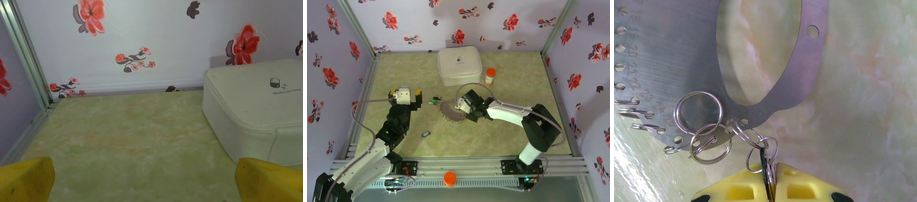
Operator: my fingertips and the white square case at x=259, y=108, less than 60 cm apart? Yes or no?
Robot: Yes.
